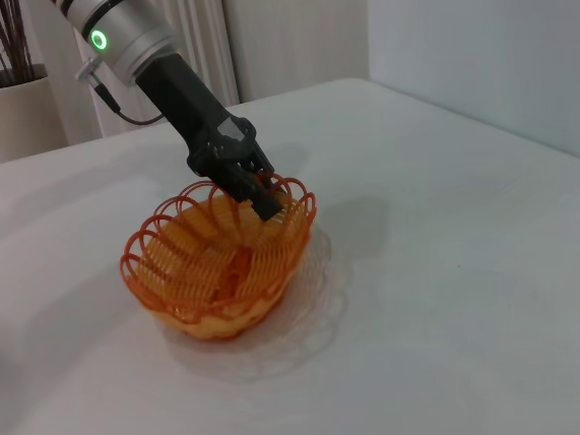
### Which object, the spot at <236, 427> or the spot at <71, 328>, has more distance to the camera? Format: JSON
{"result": "spot at <71, 328>"}

### The spot at <336, 141> is how far from the camera? Give it in centimeters. Roughly is fine. Format: JSON
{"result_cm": 66}

### Check: the spot at <69, 114> nearer than 400 centimeters to camera? Format: JSON
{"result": true}

### depth of the spot at <81, 225>
Give it in centimeters. Roughly is fine. Format: JSON
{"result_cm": 56}

### What's the z-distance of the spot at <30, 79> from the camera? Give it in centimeters. Roughly is fine. Format: JSON
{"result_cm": 167}

### Compute the depth of the spot at <210, 166> in camera coordinates. Give it in centimeters. Roughly is fine. Format: JSON
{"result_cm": 41}

